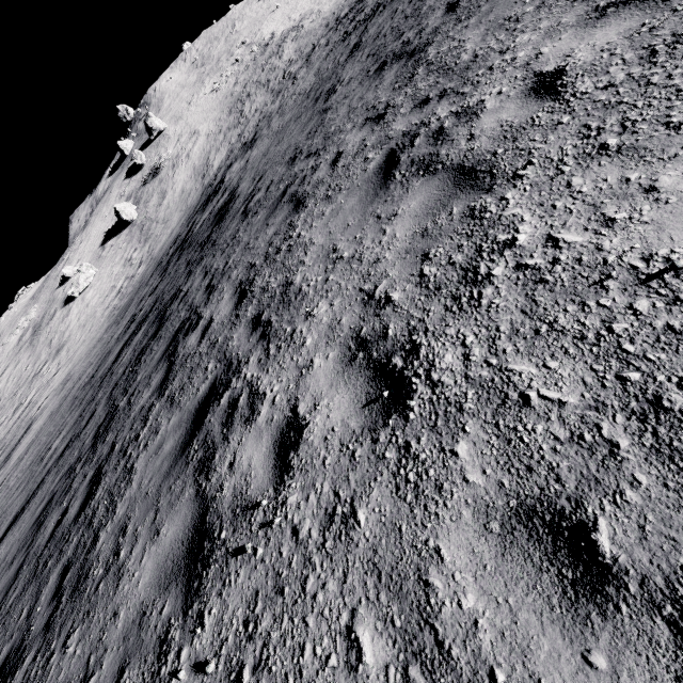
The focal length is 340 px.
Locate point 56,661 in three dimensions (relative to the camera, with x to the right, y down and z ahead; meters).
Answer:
(-2.81, 3.15, 3.37)

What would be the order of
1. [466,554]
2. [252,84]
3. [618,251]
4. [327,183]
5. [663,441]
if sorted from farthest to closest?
[252,84] > [327,183] > [618,251] > [466,554] > [663,441]

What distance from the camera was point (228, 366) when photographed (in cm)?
454

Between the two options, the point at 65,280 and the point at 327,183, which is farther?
the point at 65,280

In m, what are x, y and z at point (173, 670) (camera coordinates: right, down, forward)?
(-1.13, 2.22, 2.30)

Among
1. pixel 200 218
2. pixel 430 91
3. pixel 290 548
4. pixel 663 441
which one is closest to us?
pixel 663 441

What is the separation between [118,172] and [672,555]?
75242 millimetres

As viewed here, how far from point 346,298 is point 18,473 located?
17.0 meters

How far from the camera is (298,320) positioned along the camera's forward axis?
3.94m

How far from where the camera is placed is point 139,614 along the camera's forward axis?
9.43 feet

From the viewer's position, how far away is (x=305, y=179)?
7.39 meters

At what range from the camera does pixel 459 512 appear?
1.70 metres

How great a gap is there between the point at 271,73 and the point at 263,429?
40054 millimetres

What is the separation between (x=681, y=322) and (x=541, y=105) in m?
2.65

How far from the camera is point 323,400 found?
2.86 meters

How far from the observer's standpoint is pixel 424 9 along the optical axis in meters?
8.81

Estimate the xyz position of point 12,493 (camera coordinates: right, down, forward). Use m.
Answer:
(-11.15, 5.15, 11.56)

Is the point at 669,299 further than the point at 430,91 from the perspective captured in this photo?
No

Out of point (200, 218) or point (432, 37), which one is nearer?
point (432, 37)

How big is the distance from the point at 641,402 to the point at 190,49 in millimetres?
88876

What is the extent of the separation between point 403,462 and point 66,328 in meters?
40.7

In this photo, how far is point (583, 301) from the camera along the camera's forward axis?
1.88m

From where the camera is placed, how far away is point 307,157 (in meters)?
8.53
